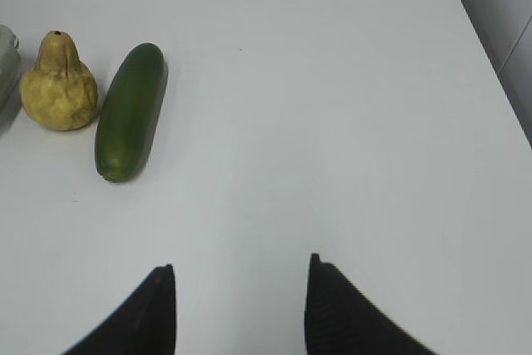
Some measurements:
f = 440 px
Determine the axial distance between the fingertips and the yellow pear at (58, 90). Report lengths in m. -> Around 0.312 m
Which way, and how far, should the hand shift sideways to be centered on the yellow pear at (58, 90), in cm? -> 15.9 cm to the left
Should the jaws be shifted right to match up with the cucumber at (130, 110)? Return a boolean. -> False
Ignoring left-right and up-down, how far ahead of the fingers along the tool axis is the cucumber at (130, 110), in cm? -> Around 31.4 cm
